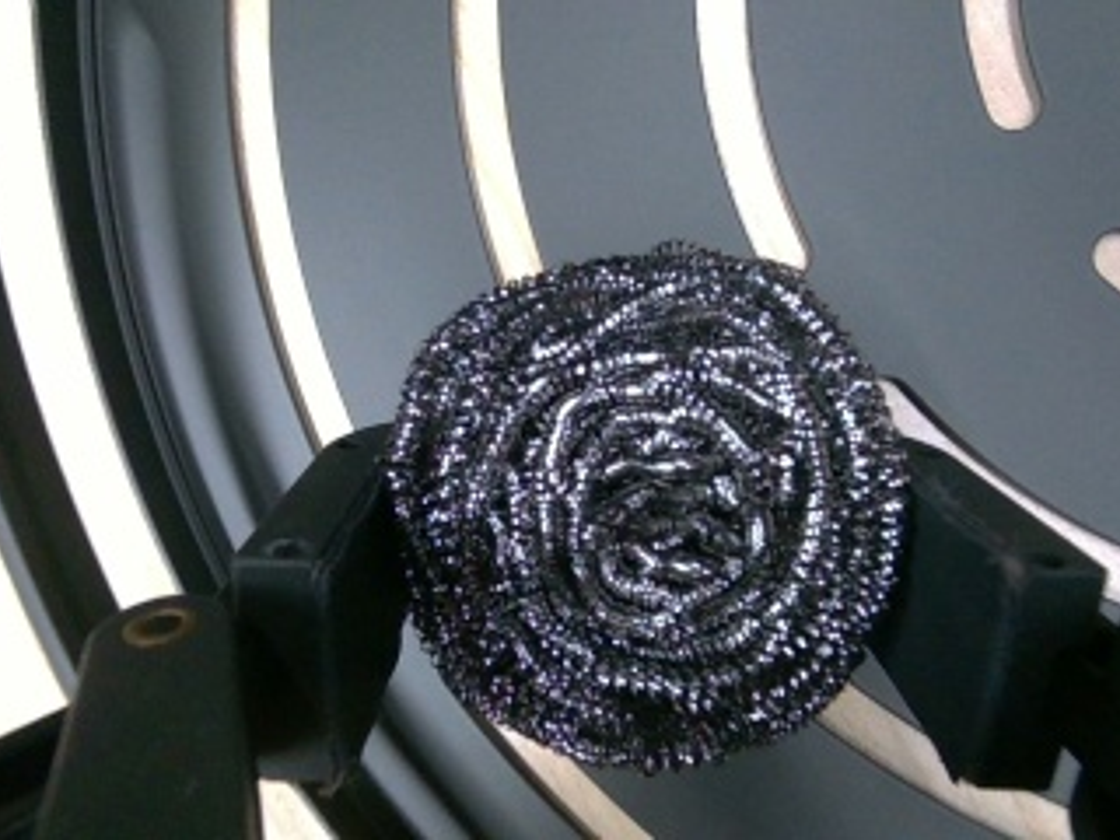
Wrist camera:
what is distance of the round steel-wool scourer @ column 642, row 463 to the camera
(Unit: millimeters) The round steel-wool scourer @ column 642, row 463 sits about 65 millimeters away.
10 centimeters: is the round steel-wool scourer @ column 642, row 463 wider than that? No.
